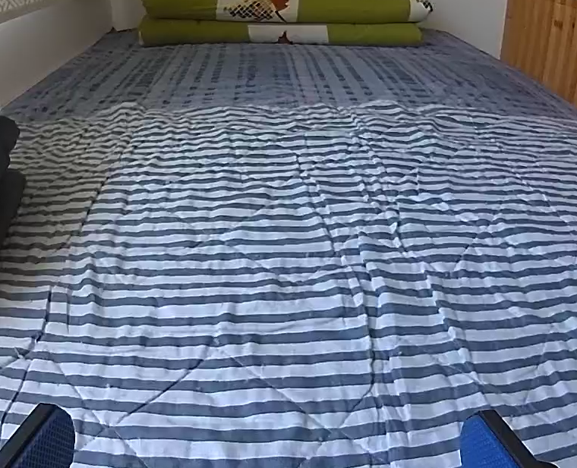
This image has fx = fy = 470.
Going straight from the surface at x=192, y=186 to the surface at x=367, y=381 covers forty centimetres.
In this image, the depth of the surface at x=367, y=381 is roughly thirty-seven centimetres.
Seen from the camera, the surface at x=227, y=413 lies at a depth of thirty-four centimetres.
